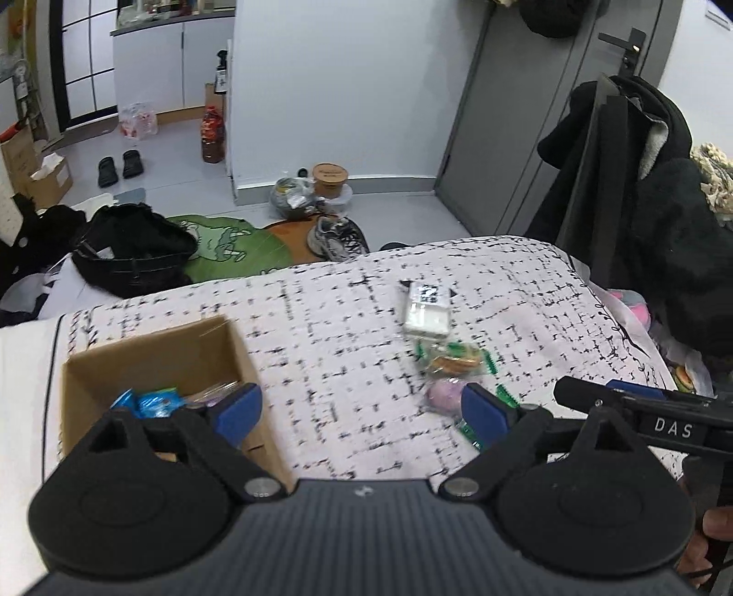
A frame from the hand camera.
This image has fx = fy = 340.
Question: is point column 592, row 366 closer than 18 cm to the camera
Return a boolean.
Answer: false

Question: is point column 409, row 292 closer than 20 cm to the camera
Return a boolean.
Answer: false

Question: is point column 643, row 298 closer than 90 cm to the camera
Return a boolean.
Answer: true

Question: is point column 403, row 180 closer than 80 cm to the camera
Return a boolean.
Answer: false

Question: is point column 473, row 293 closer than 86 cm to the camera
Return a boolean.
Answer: true

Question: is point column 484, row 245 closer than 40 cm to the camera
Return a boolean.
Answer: false

